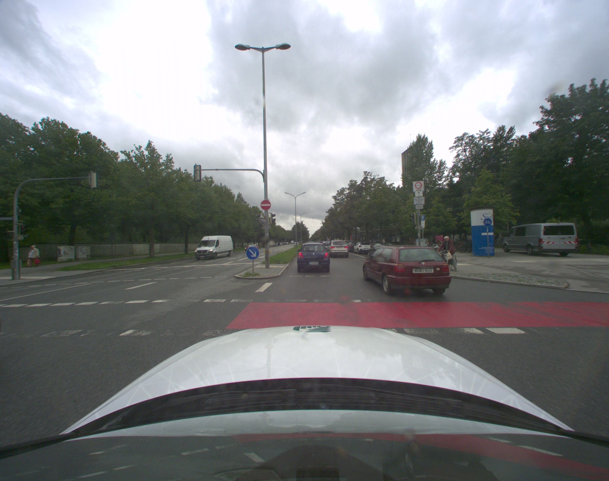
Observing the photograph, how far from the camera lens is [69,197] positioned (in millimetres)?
22022

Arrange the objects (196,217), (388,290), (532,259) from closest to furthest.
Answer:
(388,290)
(532,259)
(196,217)

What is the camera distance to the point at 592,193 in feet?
66.7

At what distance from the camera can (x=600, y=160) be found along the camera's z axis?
61.0 feet

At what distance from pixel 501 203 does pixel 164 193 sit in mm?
32808

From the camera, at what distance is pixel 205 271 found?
12.9 m

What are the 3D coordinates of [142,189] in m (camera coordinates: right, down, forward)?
(-17.23, -5.06, 23.67)

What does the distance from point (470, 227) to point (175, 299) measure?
77.3ft

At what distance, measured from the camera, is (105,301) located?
630 centimetres

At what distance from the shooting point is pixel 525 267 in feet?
38.3

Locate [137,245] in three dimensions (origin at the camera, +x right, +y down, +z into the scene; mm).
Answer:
(-29054, 993, 38686)

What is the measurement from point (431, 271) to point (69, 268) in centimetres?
2383

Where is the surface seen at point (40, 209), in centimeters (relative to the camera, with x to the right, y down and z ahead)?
(-2826, -313, 2406)

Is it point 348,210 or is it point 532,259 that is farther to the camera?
point 348,210

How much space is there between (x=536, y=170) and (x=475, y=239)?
14.5 m

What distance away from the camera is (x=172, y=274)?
39.2ft

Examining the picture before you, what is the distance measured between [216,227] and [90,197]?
1830 centimetres

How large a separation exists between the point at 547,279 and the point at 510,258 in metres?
8.10

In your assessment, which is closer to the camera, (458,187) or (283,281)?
(283,281)

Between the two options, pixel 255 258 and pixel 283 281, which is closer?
pixel 283 281

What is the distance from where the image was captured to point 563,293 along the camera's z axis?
21.2 feet

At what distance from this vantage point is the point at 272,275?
991 centimetres

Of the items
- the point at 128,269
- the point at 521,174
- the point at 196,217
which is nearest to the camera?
the point at 128,269
